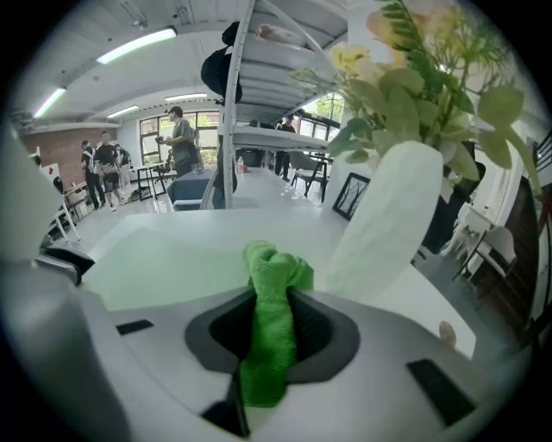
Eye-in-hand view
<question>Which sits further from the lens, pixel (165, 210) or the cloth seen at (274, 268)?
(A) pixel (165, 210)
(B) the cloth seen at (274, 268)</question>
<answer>A</answer>
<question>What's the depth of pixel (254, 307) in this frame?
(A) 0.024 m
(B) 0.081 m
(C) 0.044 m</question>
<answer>B</answer>
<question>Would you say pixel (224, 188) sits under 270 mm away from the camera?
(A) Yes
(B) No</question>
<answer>B</answer>
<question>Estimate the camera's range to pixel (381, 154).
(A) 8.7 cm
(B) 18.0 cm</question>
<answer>A</answer>
